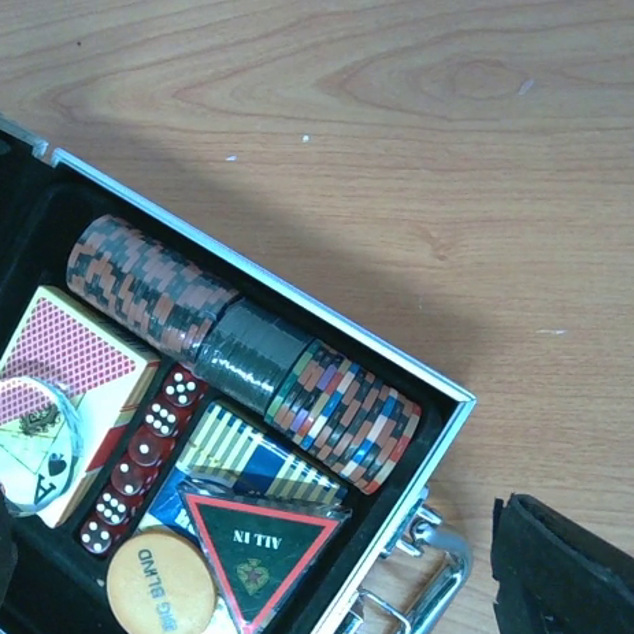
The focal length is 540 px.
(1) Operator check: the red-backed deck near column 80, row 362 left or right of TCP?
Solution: left
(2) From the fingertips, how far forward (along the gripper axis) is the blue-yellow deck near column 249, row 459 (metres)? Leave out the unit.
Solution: 0.095
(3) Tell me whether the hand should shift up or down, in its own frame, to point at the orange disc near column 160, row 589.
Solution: down
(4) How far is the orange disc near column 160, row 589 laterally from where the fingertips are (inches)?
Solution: left 1.5
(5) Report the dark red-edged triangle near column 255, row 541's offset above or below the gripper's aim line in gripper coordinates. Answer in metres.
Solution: down 0.095
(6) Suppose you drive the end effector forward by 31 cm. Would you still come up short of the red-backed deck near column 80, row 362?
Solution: No.
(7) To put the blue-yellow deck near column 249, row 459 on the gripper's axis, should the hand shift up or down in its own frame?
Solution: down
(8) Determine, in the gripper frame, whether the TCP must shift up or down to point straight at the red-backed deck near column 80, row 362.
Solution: down
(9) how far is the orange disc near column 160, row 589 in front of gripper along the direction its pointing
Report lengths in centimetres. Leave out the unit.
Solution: 7.4
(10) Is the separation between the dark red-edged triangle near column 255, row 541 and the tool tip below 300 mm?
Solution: Yes.
